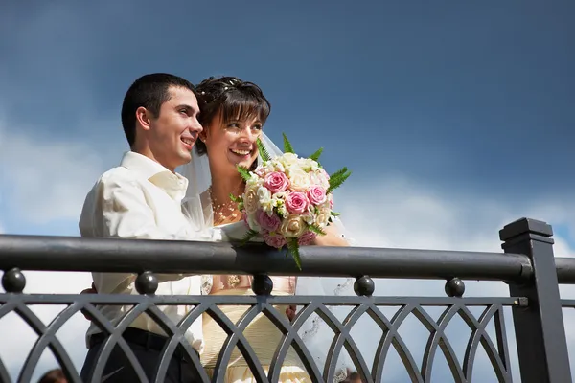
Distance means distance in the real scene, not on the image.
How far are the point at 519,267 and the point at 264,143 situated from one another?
2.00 metres

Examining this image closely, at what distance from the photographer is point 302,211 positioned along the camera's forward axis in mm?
2594

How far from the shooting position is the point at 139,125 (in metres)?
3.68

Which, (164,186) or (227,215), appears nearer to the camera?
(164,186)

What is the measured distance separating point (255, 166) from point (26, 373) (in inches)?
102

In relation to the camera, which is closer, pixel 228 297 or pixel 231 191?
pixel 228 297

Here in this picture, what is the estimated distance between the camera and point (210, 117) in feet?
15.0

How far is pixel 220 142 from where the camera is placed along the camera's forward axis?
14.8 feet

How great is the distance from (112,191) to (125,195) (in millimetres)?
66

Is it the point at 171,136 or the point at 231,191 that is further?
the point at 231,191

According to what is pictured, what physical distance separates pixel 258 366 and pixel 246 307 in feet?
5.92

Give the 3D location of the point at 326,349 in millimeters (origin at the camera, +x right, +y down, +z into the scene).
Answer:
(208, 844, 4402)

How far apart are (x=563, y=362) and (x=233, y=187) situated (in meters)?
2.19

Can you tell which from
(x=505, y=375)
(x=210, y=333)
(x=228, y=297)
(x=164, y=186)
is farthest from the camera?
(x=210, y=333)

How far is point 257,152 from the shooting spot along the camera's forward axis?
4453 millimetres

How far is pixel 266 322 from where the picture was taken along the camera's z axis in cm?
412

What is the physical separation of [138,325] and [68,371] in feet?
2.92

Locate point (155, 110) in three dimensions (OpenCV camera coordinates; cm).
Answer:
(-59, -36, 368)

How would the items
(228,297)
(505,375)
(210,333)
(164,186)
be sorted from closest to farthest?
(228,297)
(505,375)
(164,186)
(210,333)

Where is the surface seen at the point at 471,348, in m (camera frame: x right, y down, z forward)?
(0.62, 0.53, 2.78)

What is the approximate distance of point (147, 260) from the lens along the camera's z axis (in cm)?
232

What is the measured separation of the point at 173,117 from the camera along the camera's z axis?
3.67 meters

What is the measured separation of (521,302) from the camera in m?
2.94
